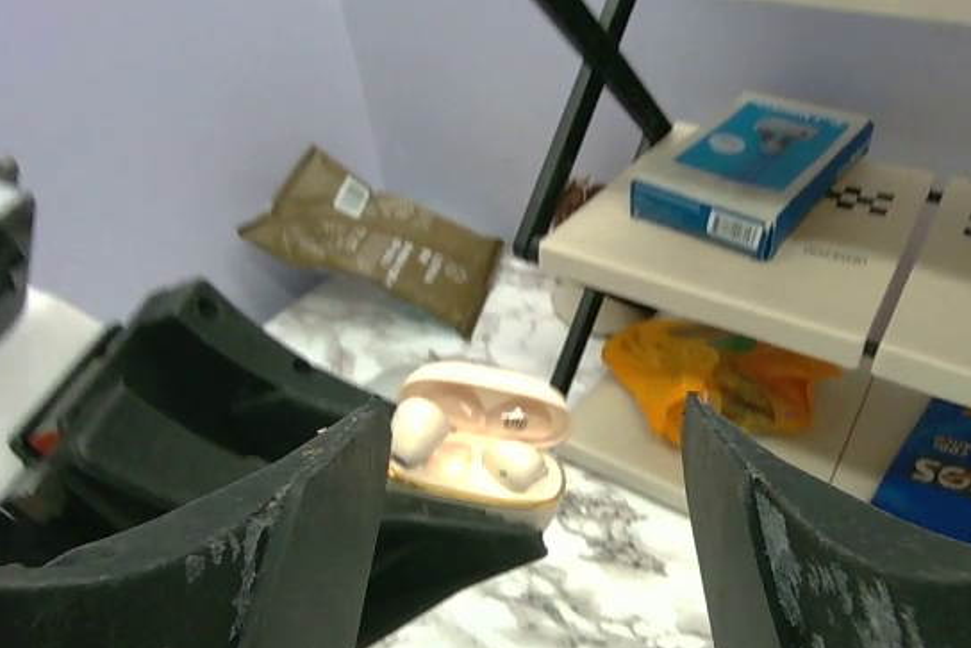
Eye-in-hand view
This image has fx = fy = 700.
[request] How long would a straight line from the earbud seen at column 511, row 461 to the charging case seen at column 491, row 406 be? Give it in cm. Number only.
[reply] 1.9
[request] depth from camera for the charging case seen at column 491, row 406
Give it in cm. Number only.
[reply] 21.0
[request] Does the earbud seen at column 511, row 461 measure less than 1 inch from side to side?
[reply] Yes
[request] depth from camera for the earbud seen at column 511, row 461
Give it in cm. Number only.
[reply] 20.0
